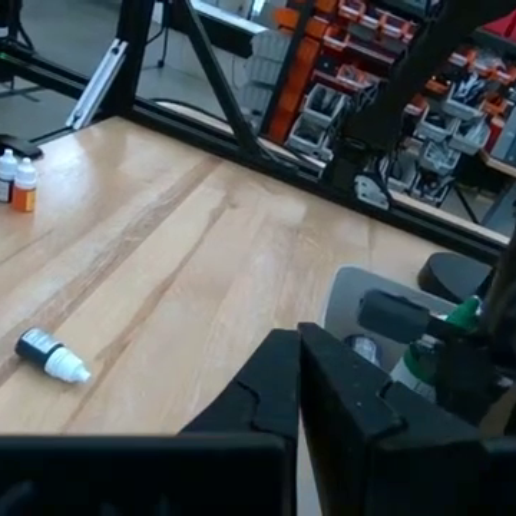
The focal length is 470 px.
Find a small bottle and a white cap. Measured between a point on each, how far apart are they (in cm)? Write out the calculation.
Small bottle: at (37, 349), depth ≈ 27.9 cm
White cap: at (66, 367), depth ≈ 27.8 cm
Difference in the image plane ≈ 2.1 cm
Depth difference = 27.9 - 27.8 = 0.1 cm
Distance = sqrt(difference in the image plane^2 + depth difference^2) = sqrt(2.1^2 + 0.1^2) = 2.1 cm
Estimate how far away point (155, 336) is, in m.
0.342
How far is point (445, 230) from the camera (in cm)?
70.5
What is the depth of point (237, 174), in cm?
67.0
